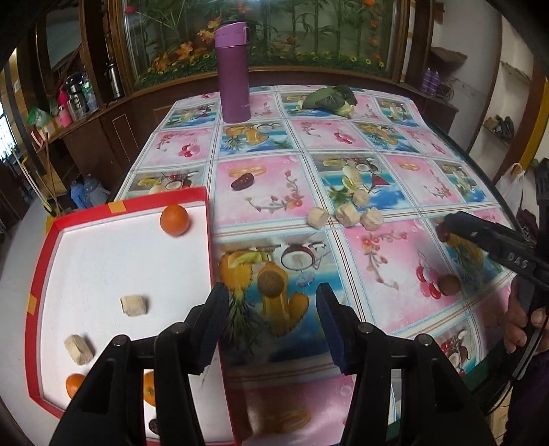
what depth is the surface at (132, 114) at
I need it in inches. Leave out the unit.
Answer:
40.0
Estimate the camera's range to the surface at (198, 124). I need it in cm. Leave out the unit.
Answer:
41.4
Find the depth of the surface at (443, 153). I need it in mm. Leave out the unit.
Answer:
377
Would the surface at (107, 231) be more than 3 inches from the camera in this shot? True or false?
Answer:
True.
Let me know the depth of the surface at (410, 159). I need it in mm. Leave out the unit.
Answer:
335
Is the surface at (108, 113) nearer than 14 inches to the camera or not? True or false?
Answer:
False.
